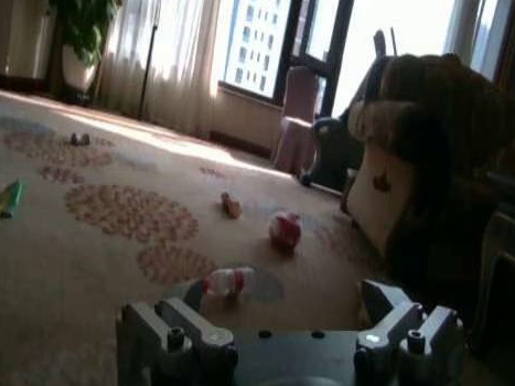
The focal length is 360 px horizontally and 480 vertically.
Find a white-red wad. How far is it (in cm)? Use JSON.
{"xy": [285, 229], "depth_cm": 165.3}
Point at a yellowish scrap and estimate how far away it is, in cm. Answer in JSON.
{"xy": [229, 204], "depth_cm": 189.3}
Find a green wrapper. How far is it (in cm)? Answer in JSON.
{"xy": [1, 201], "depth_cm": 120.4}
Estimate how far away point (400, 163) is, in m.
1.83
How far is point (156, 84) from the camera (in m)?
4.03
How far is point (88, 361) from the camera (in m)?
0.74
